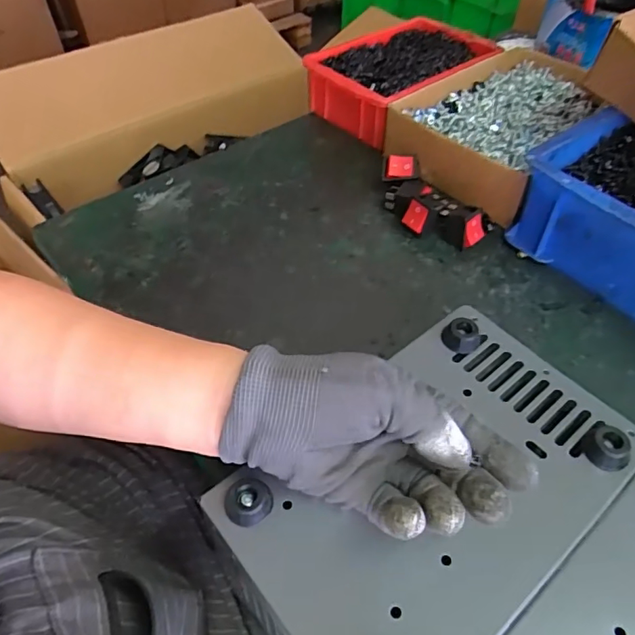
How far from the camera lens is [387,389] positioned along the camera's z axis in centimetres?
24.9

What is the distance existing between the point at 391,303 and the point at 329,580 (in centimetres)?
20.5

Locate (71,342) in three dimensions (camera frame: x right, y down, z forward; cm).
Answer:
(-13.2, 1.4, 28.0)

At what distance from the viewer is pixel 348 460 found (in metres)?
0.27

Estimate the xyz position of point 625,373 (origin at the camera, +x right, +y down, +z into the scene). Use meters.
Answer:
(0.216, 0.039, 0.365)

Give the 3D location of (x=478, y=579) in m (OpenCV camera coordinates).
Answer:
(0.082, 0.132, 0.263)

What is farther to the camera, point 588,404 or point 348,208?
point 348,208

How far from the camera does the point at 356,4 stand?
116.7 cm

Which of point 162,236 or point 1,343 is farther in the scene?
point 162,236

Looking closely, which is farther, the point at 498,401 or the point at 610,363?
the point at 610,363

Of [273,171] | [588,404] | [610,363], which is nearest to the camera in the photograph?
[588,404]

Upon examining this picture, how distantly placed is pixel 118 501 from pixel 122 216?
246mm

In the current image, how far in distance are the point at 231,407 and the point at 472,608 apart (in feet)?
0.50

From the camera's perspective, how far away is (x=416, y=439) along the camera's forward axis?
248mm

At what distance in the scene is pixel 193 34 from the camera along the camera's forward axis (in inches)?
34.95

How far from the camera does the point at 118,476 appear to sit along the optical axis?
0.42 m

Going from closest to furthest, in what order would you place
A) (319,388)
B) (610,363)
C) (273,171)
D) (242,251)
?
(319,388) < (610,363) < (242,251) < (273,171)

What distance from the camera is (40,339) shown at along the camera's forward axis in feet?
0.91

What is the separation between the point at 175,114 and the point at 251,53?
0.19 m

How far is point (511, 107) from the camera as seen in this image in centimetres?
55.3

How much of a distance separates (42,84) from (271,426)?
75.6 centimetres

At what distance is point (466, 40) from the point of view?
596 millimetres

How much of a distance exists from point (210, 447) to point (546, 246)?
30.8cm
